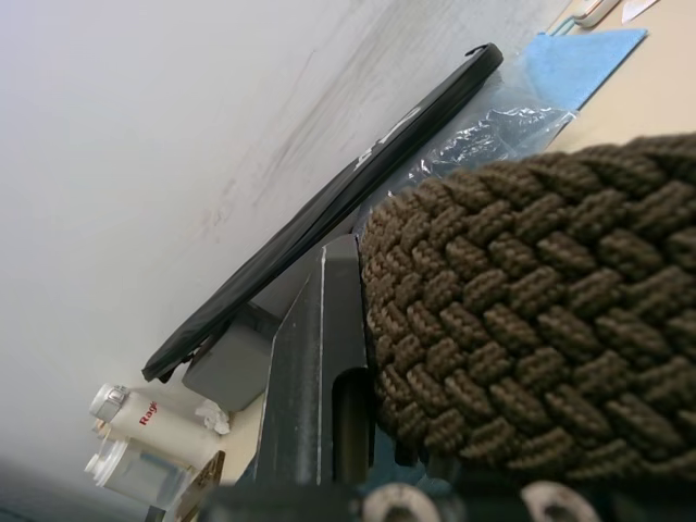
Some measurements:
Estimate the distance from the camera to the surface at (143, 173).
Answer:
The camera is 0.637m from the surface at (143, 173).
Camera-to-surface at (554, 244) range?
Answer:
Its depth is about 0.065m.
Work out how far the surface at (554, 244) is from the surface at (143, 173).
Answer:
The distance is about 0.676m.
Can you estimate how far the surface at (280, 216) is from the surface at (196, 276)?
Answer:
Around 0.172m.
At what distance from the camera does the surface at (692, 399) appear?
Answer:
The camera is 0.053m from the surface at (692, 399).
